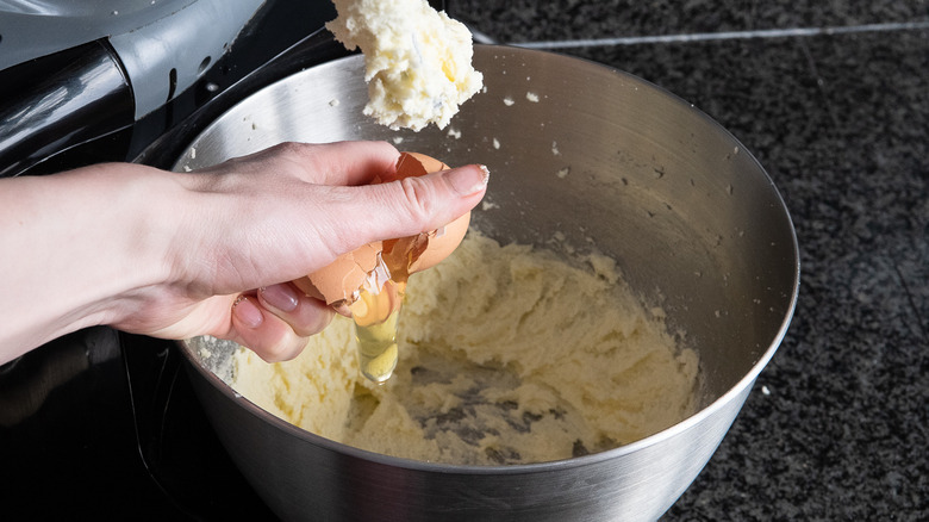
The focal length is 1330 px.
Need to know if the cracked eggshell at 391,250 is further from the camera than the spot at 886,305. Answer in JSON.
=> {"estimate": false}
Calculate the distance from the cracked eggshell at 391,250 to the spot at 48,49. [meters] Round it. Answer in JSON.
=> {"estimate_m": 0.13}
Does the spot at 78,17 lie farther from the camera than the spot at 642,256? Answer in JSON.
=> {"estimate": false}
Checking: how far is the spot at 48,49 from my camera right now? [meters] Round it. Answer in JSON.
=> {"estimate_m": 0.41}
